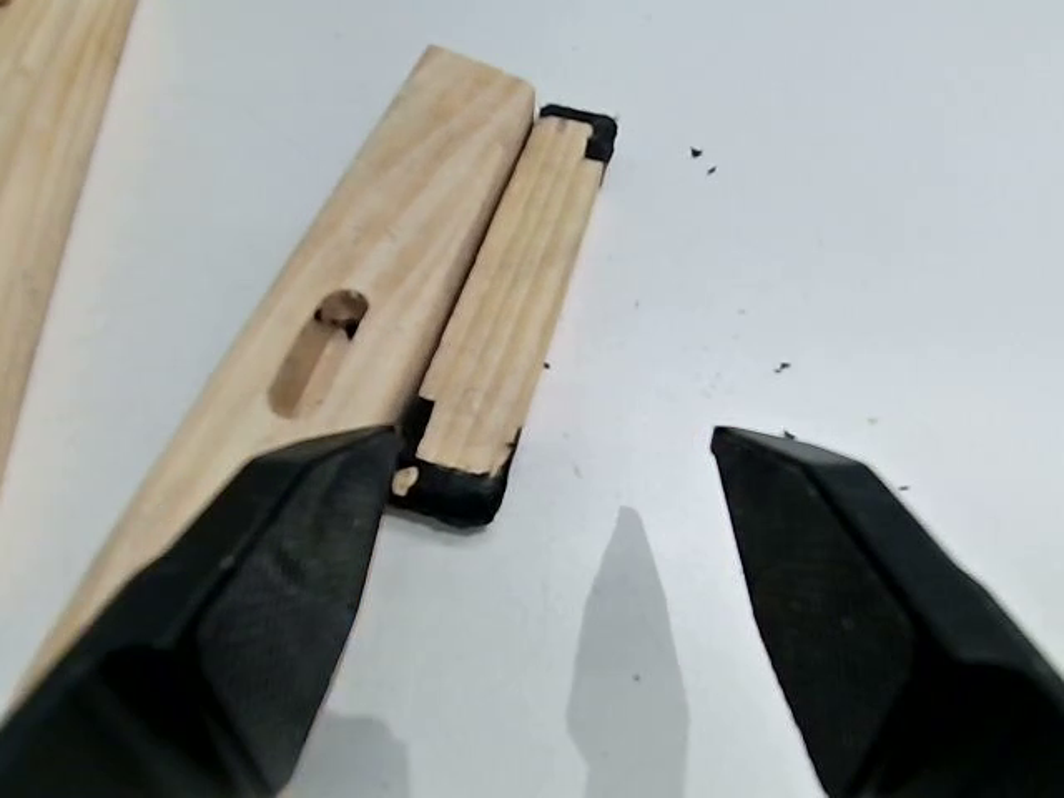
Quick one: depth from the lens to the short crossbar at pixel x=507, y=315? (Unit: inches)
approximately 4.9 inches

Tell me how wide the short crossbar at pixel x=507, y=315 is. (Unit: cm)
approximately 2.5 centimeters

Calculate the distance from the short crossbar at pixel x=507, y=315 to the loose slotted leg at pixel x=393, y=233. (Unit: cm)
approximately 3.4 centimeters

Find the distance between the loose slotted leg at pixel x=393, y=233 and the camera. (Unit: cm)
approximately 12.3 centimeters

